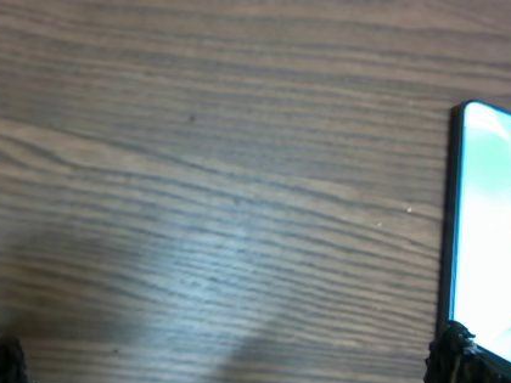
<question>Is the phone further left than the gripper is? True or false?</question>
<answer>False.</answer>
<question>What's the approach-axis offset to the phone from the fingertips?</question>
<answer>Still 94mm.</answer>
